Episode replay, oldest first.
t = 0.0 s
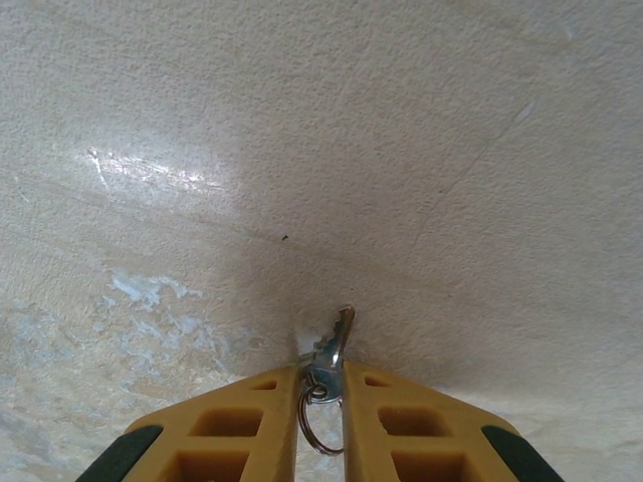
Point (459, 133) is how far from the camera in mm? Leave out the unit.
64
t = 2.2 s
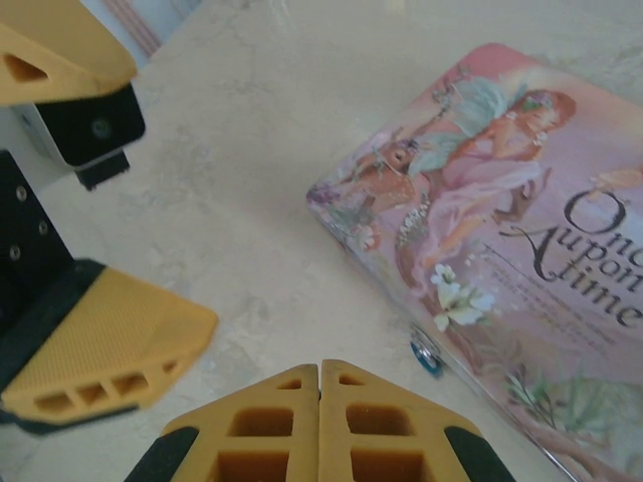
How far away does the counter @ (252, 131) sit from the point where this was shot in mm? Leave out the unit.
438
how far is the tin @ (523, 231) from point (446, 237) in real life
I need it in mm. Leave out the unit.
40
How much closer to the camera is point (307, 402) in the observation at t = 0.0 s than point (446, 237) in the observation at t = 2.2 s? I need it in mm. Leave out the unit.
130
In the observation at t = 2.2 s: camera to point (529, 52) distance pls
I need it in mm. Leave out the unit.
368
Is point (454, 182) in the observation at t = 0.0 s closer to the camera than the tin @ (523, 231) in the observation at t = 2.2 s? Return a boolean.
True
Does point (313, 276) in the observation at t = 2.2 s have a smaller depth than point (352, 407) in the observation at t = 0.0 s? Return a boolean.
False
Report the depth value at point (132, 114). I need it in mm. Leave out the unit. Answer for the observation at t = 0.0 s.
67
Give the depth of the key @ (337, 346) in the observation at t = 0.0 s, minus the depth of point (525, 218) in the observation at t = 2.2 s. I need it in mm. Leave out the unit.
-129
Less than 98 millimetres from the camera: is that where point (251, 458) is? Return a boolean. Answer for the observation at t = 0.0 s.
True
